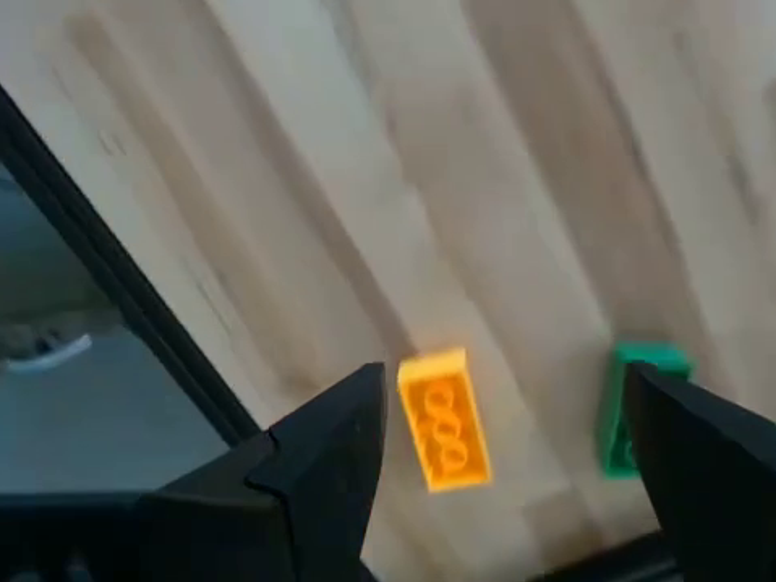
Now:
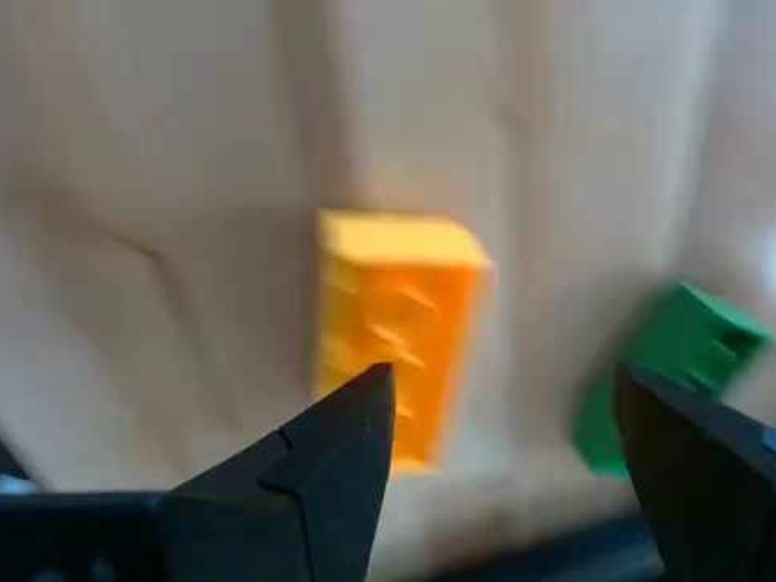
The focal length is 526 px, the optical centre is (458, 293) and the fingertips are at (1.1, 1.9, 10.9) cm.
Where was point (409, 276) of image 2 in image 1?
[440, 383]
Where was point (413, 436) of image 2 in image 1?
[470, 463]
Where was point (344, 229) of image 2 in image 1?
[406, 367]
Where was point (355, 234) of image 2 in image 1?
[410, 368]
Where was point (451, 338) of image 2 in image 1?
[469, 407]
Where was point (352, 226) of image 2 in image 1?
[410, 365]
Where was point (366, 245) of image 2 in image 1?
[415, 372]
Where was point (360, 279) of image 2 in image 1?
[416, 391]
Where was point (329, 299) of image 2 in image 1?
[404, 400]
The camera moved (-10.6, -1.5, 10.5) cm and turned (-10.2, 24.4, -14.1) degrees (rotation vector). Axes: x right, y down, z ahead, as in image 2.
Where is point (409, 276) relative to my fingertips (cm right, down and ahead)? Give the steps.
In image 1: (440, 383)
Lens distortion: small
Corrected for the turn = (440, 383) rotated by (10.2, -24.4, 14.1) degrees = (188, 255)
Shift in x = 188 - 409 = -221 px
Pixels from centre = 188 - 458 = -270 px
Depth = (focal length * move right - pixels from centre * move ahead) / shift = (526 * (-10.6) - (-270) * 10.5) / (-221) = (-5575.6 - (-2835)) / (-221) = -2740.6 / (-221) = 12.4 cm
Right of the camera = (x - centre x) * depth / focal length = (409 - 458) * 12.4 / 526 = -1.2 cm
Down from the camera = (y - centre y) * depth / focal length = (276 - 293) * 12.4 / 526 = -0.4 cm
Offset = (right, down, depth) - fingertips = (-1.2, -0.4, 12.4) - (1.1, 1.9, 10.9) = (-2.3, -2.3, 1.5) cm
Is that point where the fingertips would close? no
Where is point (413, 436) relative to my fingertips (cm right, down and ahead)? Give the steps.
In image 1: (470, 463)
Lens distortion: small
Corrected for the turn = (470, 463) rotated by (10.2, -24.4, 14.1) degrees = (206, 344)
Shift in x = 206 - 413 = -207 px
Pixels from centre = 206 - 458 = -252 px
Depth = (focal length * move right - pixels from centre * move ahead) / shift = (526 * (-10.6) - (-252) * 10.5) / (-207) = (-5575.6 - (-2646)) / (-207) = -2929.6 / (-207) = 14.2 cm
Right of the camera = (x - centre x) * depth / focal length = (413 - 458) * 14.2 / 526 = -1.2 cm
Down from the camera = (y - centre y) * depth / focal length = (436 - 293) * 14.2 / 526 = 3.9 cm
Offset = (right, down, depth) - fingertips = (-1.2, 3.9, 14.2) - (1.1, 1.9, 10.9) = (-2.3, 2.0, 3.3) cm
Is that point where the fingertips would close? no
